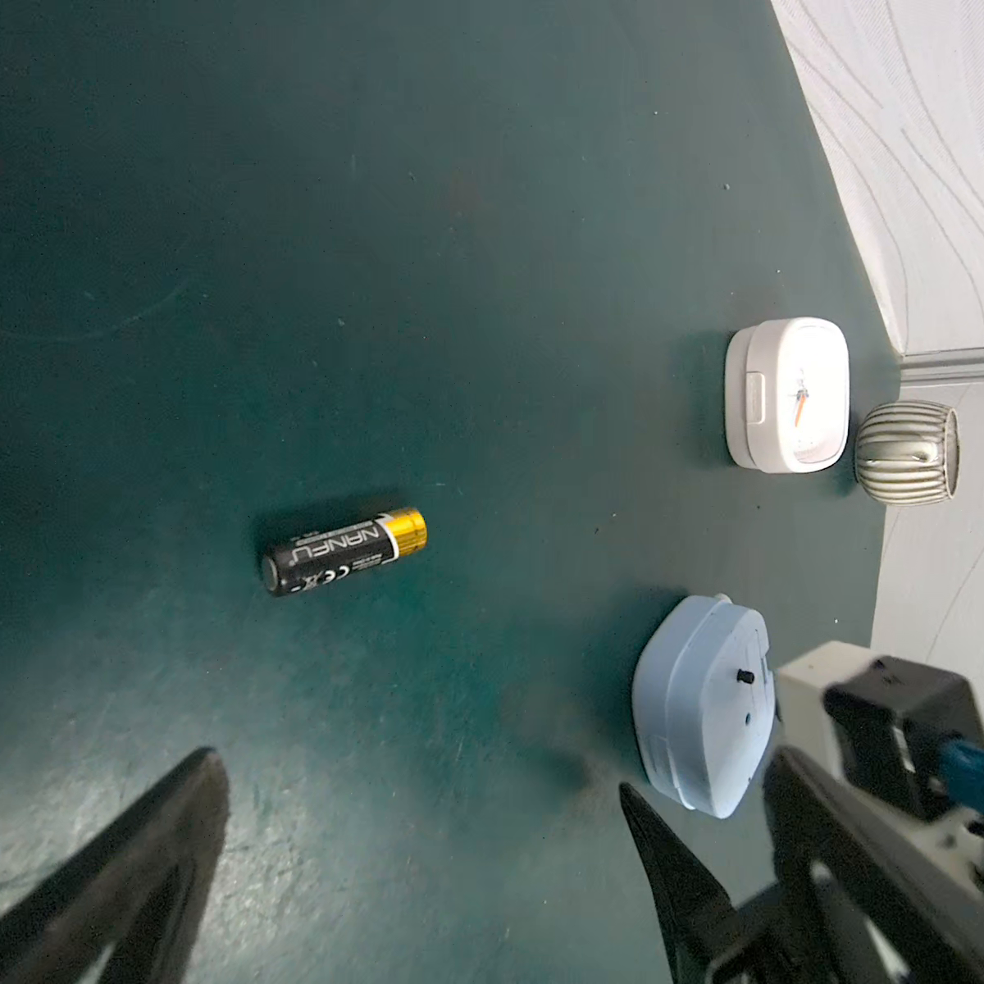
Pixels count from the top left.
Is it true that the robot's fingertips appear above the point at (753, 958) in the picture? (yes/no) yes
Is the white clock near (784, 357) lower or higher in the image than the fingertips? higher
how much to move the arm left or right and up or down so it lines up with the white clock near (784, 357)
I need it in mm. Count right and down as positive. (+170, -1)
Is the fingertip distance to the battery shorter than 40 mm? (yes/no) no
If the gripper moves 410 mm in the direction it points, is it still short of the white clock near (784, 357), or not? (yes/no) no
